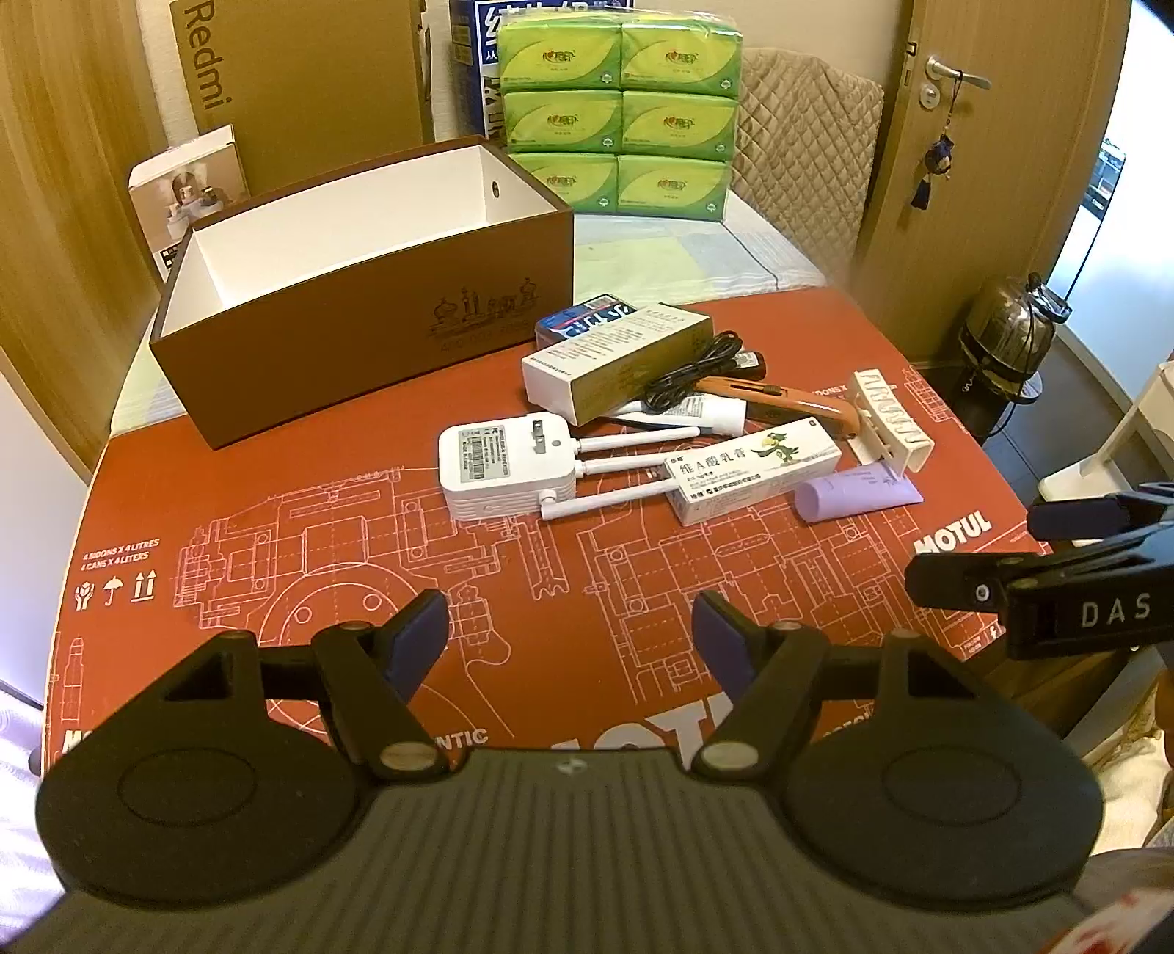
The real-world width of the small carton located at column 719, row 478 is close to 4.5 centimeters.
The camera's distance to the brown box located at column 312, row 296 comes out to 34.2 centimeters.
